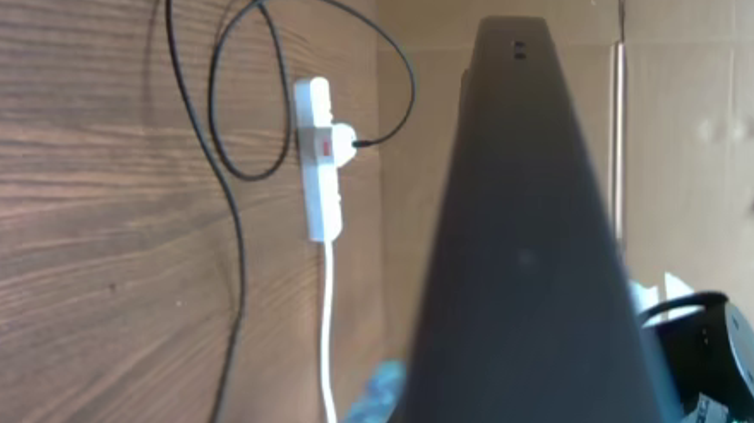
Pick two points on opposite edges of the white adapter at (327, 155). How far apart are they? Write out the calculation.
True size ≈ 21.1 cm
Opposite edges: (320, 77), (336, 237)
Size in pixels = √((336 − 320)² + (237 − 77)²) = 161 px
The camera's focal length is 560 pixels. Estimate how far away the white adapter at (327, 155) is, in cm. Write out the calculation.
Depth = focal length × true size ÷ size in pixels = 560 × 21.1 ÷ 161 = 73.4 cm
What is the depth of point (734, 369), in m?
0.23
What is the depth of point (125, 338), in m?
0.39
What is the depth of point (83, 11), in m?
0.35
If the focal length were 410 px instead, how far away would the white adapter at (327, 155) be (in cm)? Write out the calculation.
Depth = focal length × true size ÷ size in pixels = 410 × 21.1 ÷ 161 = 53.7 cm
